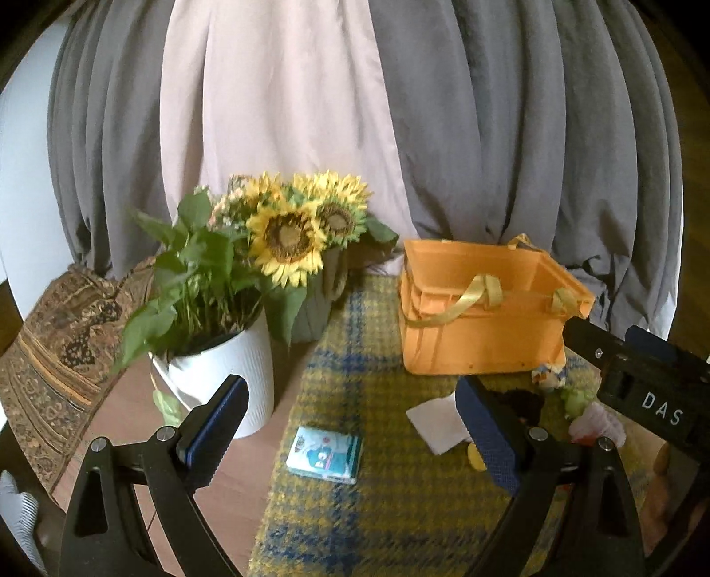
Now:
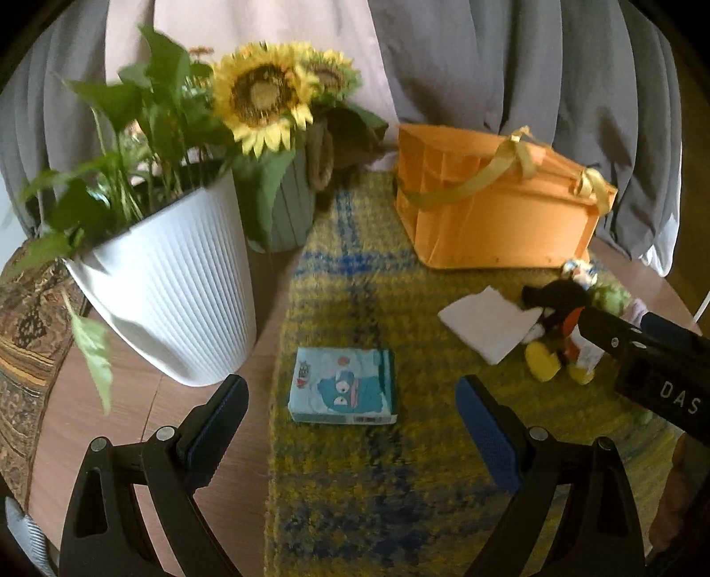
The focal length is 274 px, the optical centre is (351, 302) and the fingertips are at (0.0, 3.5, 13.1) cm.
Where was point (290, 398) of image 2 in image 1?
[289, 457]
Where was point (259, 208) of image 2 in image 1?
[282, 326]
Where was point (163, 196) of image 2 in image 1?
[216, 315]
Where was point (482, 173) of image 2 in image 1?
[453, 307]
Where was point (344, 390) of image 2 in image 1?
[323, 458]
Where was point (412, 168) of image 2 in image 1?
[406, 291]
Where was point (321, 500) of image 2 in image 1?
[297, 523]
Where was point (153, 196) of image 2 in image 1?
[209, 314]
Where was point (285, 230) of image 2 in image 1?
[304, 330]
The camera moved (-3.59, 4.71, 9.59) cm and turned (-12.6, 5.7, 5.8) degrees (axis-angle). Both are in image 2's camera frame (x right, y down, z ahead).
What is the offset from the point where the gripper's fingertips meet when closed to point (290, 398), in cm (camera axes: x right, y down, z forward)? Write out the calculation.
Match in image 1: (289, 457)
Lens distortion: too large to triangulate
Estimated depth ≈ 16.8 cm
Right of the camera ≈ -4.0 cm
Down from the camera ≈ 6.3 cm
Offset = (right, down, depth) − fingertips = (-4.0, 6.3, 16.8) − (0.0, 3.5, 13.1) = (-4.0, 2.8, 3.7) cm
Between the fingers? no
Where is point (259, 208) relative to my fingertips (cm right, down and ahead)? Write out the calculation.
Match in image 1: (282, 326)
Lens distortion: too large to triangulate
Estimated depth ≈ 21.2 cm
Right of the camera ≈ -7.7 cm
Down from the camera ≈ -7.9 cm
Offset = (right, down, depth) − fingertips = (-7.7, -7.9, 21.2) − (0.0, 3.5, 13.1) = (-7.7, -11.4, 8.1) cm
Between the fingers? no
